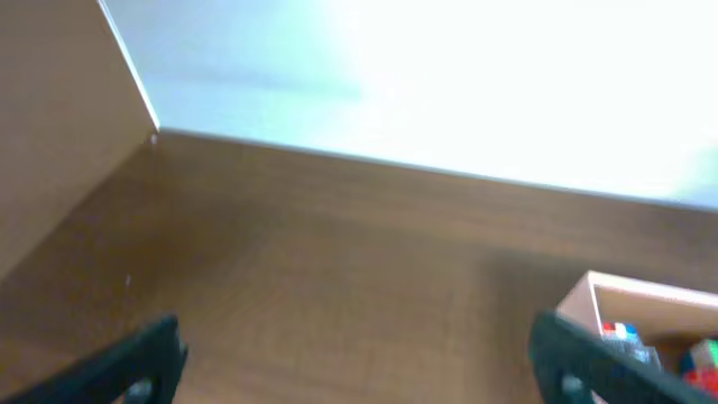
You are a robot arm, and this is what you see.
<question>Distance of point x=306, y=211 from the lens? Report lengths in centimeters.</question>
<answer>56.2 cm</answer>
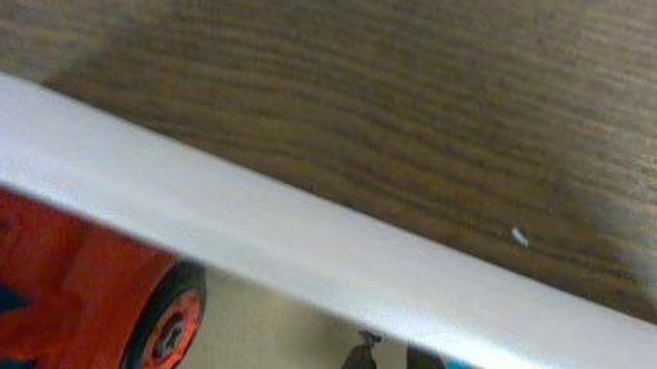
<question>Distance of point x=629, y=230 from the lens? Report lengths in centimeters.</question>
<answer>12.7 cm</answer>
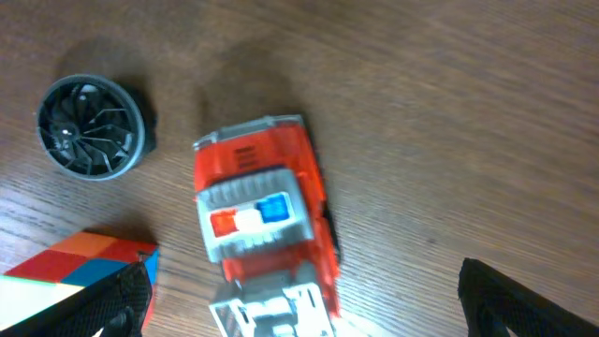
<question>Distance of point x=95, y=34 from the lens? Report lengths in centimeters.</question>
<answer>16.2 cm</answer>
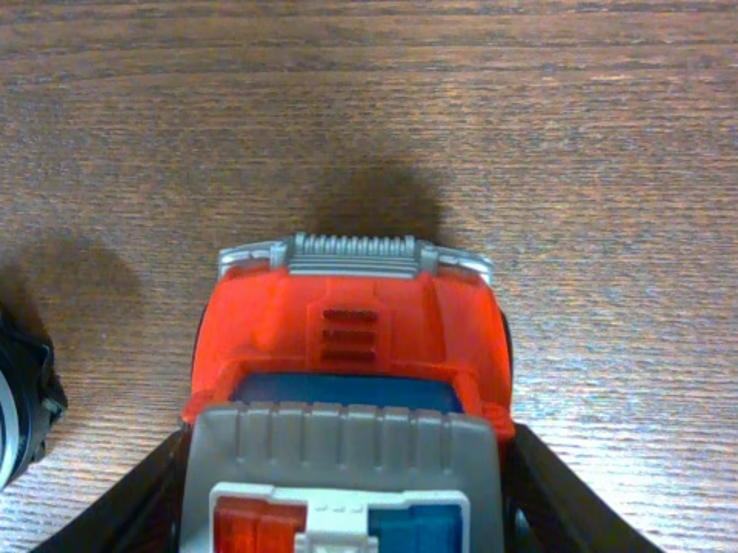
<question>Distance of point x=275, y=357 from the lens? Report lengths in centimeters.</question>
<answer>8.4 cm</answer>
